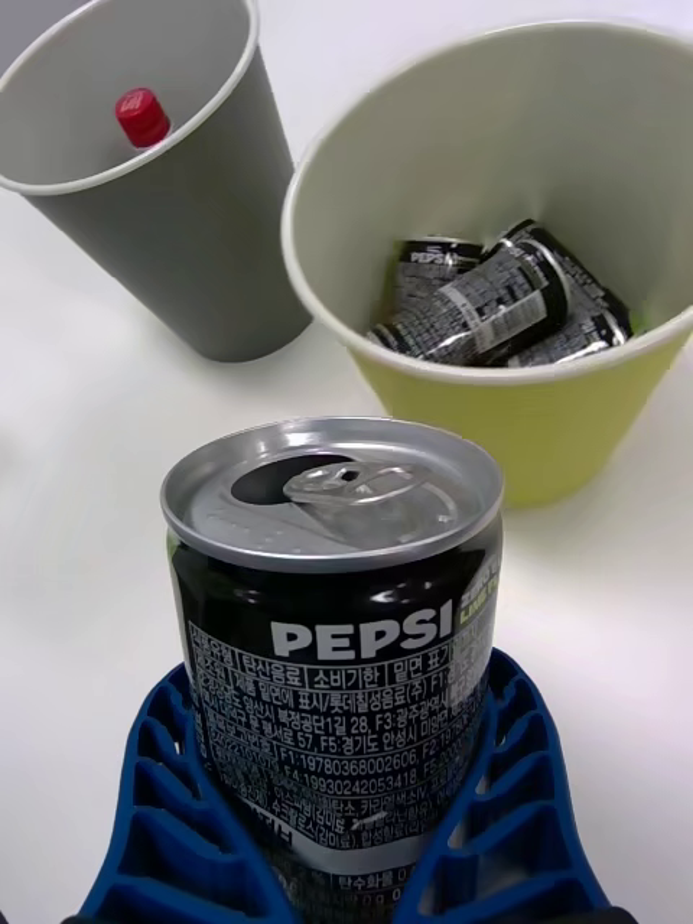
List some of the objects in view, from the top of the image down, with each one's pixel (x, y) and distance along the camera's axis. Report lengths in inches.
red bottle cap: [139, 113], 14.5 in
yellow bucket: [585, 130], 12.0 in

